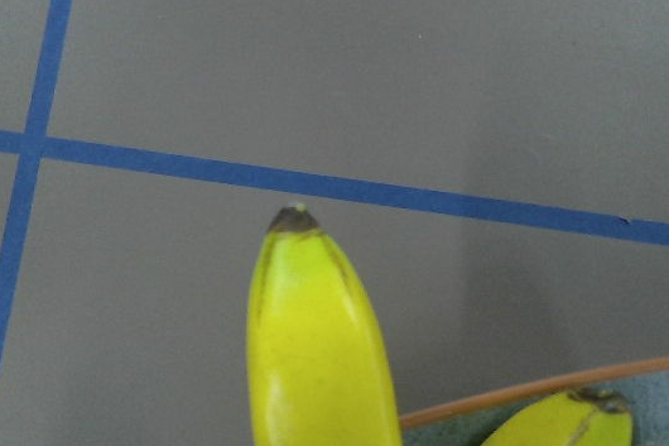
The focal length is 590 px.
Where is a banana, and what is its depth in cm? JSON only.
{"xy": [325, 418], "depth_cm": 13.3}
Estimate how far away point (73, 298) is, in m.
0.262
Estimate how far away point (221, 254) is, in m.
0.262
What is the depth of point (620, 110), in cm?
26.4
